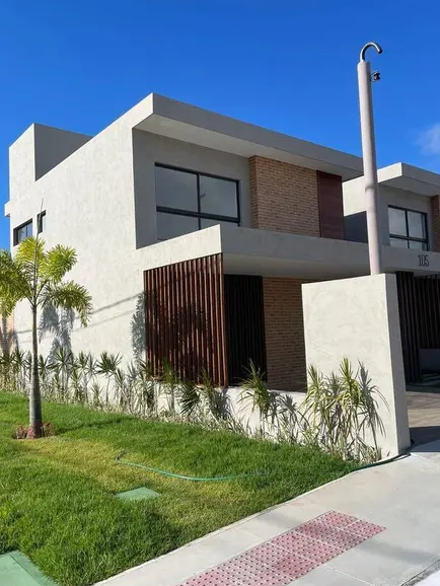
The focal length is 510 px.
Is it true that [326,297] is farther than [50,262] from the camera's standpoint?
No

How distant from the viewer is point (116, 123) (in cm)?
1162

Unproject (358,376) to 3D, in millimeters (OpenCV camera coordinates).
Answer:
(1832, 1107, 6761)

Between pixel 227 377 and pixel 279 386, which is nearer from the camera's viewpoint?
pixel 227 377

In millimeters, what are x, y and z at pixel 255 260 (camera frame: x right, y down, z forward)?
(709, -651, 10047)

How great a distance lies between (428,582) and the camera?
11.5 feet

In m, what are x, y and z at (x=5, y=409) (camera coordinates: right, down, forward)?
(-5.01, 2.71, 11.85)

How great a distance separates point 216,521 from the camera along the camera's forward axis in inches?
183

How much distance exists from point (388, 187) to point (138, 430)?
11.8 meters

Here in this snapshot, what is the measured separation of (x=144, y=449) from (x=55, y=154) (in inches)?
502

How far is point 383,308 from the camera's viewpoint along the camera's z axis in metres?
6.54

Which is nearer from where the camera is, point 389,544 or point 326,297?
point 389,544

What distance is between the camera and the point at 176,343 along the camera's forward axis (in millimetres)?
9750

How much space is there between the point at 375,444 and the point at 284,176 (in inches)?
343

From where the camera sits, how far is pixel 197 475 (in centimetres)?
607

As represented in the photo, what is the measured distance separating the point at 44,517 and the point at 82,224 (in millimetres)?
9459

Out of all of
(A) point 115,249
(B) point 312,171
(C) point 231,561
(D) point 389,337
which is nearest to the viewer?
(C) point 231,561

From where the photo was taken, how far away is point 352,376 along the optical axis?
6.85 metres

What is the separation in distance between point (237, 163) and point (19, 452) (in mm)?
8502

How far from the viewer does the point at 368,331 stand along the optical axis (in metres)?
6.70

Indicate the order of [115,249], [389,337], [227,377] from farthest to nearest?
[115,249] → [227,377] → [389,337]

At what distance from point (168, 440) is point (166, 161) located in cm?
650

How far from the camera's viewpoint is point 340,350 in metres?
7.00
